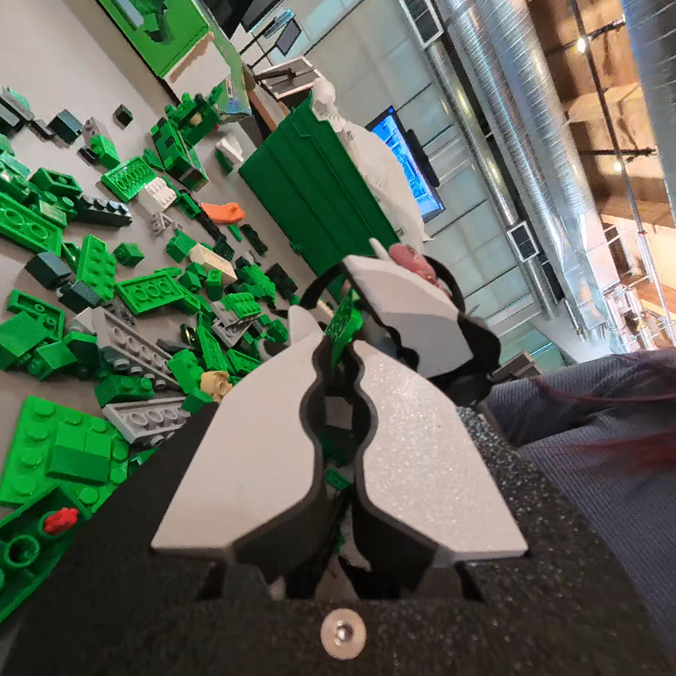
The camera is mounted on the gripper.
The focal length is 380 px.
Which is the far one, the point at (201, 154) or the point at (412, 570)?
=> the point at (201, 154)
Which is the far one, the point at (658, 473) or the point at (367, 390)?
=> the point at (658, 473)
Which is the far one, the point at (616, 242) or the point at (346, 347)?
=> the point at (616, 242)
